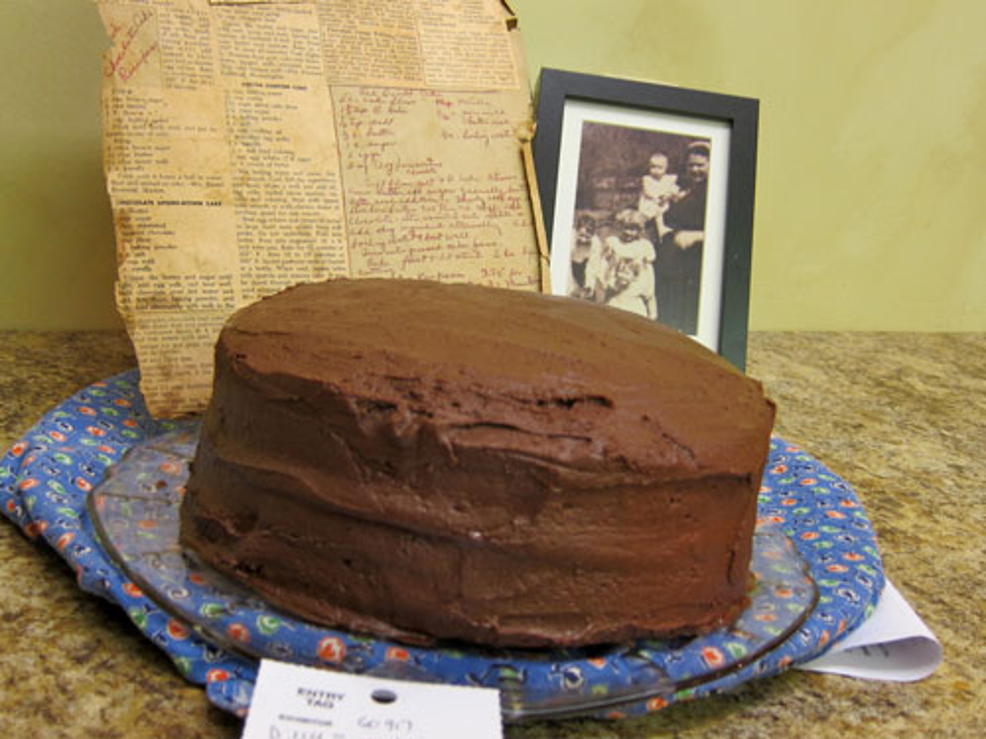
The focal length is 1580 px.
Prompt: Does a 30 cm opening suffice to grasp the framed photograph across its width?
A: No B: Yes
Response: B

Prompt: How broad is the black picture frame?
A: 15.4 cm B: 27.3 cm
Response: A

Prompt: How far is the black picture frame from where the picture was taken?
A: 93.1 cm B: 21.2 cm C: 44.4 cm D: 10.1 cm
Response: A

